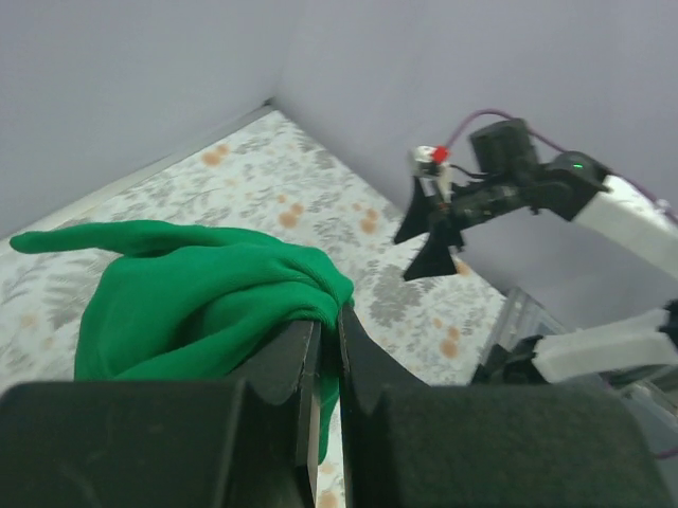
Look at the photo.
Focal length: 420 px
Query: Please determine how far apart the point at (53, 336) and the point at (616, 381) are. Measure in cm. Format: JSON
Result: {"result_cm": 100.0}
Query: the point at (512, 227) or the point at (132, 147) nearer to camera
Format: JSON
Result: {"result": "point at (132, 147)"}
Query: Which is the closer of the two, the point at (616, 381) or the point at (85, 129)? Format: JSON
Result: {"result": "point at (85, 129)"}
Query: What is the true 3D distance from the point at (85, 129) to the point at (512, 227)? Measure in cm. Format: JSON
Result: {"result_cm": 82.0}
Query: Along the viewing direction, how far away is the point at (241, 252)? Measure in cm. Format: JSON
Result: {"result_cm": 14.5}
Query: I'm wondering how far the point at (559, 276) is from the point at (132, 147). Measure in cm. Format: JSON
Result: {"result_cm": 90.4}
